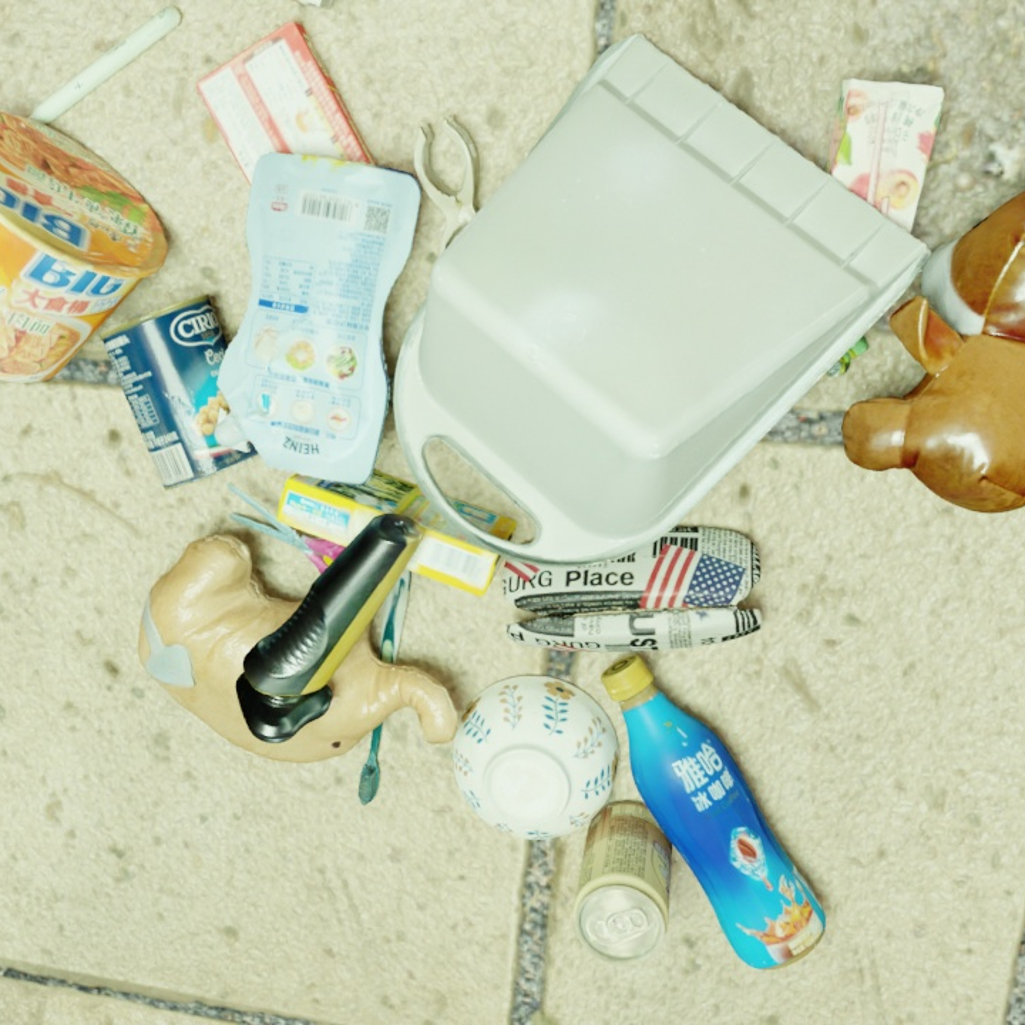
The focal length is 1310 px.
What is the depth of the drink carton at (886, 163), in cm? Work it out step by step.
Edges: (932, 85), (903, 227)
Physical size ≈ 8.3 cm
Size in the image = √((932 - 903)² + (227 - 85)²) = 145 px
Depth = focal length · physical size / size in the image = 1310 · 8.3 / 145 = 75.0 cm
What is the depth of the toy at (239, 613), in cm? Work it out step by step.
Edges: (184, 550), (451, 740)
Physical size ≈ 22.2 cm
Size in the image = √((451 - 184)² + (740 - 550)²) = 328 px
Depth = focal length · physical size / size in the image = 1310 · 22.2 / 328 = 88.7 cm
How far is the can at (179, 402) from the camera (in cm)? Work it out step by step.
Edges: (156, 313), (217, 471)
Physical size ≈ 11.0 cm
Size in the image = √((217 - 156)² + (471 - 313)²) = 169 px
Depth = focal length · physical size / size in the image = 1310 · 11.0 / 169 = 85.3 cm
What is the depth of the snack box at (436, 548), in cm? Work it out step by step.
Edges: (285, 482), (498, 559)
Physical size ≈ 14.5 cm
Size in the image = √((498 - 285)² + (559 - 482)²) = 226 px
Depth = focal length · physical size / size in the image = 1310 · 14.5 / 226 = 84.0 cm
